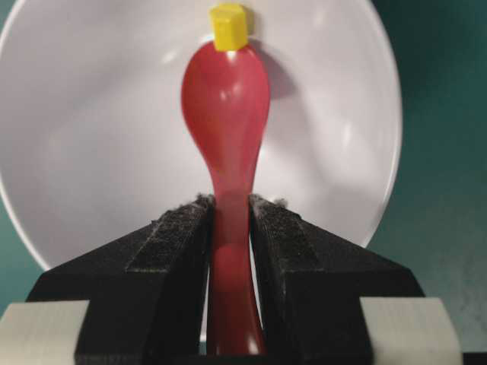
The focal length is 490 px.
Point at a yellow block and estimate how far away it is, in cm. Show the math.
Pixel: (229, 17)
Opposite edges: (213, 29), (246, 24)
Size in pixels = sqrt((246 - 213)**2 + (29 - 24)**2) = 33 px
Physical size ~ 1.3 cm
Distance = focal length * physical size / size in pixels = 490 * 1.3 / 33 = 19.3 cm
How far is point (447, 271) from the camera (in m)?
0.235
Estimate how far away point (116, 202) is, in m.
0.238
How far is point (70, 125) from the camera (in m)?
0.220
